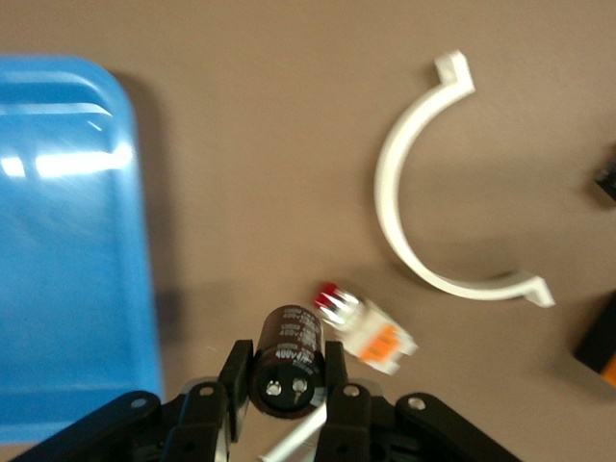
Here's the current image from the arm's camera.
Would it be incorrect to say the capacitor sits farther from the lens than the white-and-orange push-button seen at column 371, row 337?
yes
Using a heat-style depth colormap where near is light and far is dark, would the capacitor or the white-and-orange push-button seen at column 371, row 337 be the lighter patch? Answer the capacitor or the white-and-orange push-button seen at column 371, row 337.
the capacitor
